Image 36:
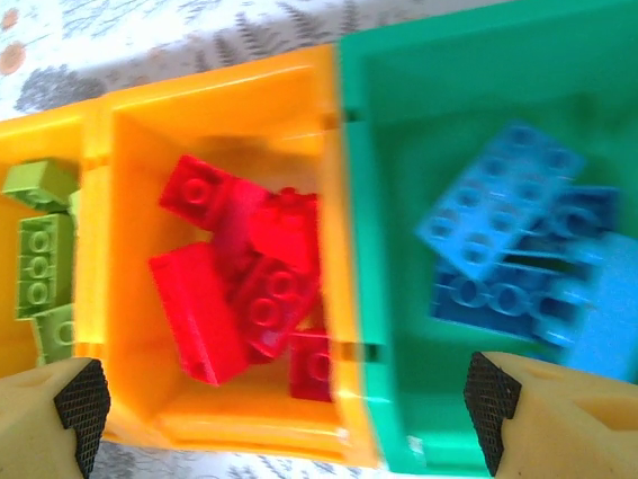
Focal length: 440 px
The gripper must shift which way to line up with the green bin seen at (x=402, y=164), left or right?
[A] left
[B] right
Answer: [B] right
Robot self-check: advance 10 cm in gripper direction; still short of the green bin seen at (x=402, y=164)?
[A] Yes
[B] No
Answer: [A] Yes
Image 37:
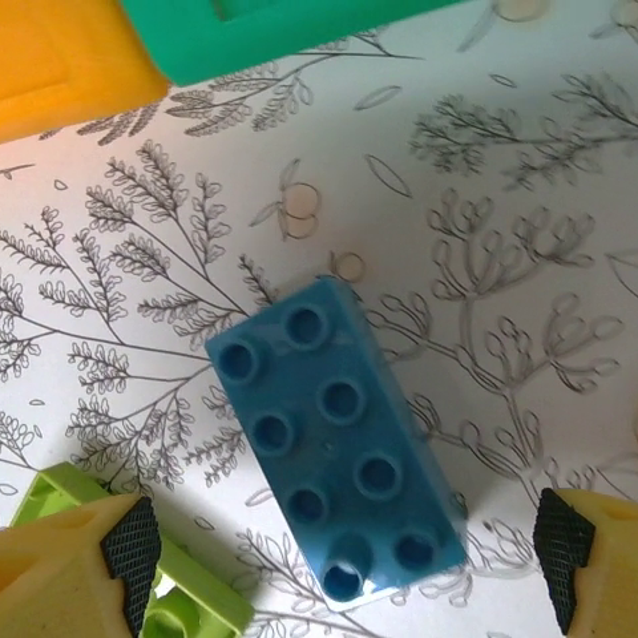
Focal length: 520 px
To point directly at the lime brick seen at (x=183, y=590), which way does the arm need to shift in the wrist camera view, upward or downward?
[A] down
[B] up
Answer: [A] down
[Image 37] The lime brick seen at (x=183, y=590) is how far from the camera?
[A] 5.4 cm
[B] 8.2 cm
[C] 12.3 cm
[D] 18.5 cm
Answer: [C] 12.3 cm
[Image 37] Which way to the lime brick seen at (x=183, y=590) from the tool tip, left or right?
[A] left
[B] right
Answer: [A] left
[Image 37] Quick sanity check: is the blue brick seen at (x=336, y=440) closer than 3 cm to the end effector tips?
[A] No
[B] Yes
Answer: [B] Yes
